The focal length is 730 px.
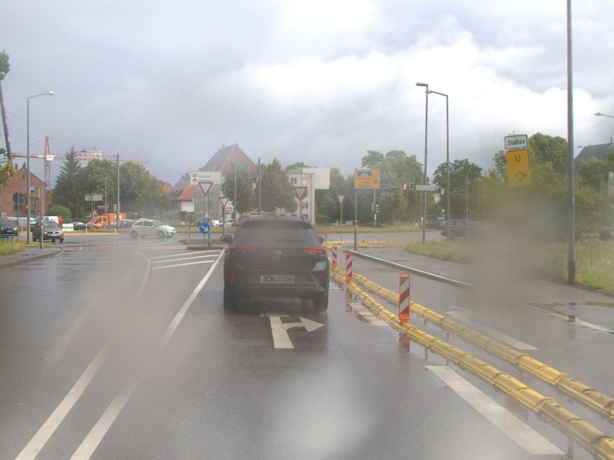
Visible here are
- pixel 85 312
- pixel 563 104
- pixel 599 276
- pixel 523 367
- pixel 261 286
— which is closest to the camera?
pixel 523 367

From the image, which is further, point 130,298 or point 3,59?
point 3,59

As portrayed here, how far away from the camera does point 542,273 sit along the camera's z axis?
1830 centimetres

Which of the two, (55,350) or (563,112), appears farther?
(563,112)

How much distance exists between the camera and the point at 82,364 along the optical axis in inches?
307

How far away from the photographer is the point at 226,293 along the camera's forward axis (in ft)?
37.9

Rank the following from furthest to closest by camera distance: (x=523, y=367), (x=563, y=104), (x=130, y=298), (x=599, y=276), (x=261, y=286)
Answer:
(x=563, y=104), (x=599, y=276), (x=130, y=298), (x=261, y=286), (x=523, y=367)

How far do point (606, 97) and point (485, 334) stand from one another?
10.9 m

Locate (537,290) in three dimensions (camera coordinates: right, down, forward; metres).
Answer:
(4.98, 1.25, 16.15)

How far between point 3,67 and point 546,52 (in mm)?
30244

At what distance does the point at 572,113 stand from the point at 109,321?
38.1ft

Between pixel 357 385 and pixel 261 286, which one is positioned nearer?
pixel 357 385

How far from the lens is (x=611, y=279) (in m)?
16.6

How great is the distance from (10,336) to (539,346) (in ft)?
22.8

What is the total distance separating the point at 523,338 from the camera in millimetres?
9794

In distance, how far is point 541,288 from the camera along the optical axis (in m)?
16.2

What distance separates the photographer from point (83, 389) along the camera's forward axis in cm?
652

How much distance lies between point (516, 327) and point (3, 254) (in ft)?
90.4

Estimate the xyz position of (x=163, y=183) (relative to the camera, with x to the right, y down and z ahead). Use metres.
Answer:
(-8.15, -2.52, 41.01)

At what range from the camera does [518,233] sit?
41433 millimetres

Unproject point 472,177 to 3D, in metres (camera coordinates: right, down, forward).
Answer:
(4.30, -1.31, 19.25)

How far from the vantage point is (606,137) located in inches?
721

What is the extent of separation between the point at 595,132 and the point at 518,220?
923 inches
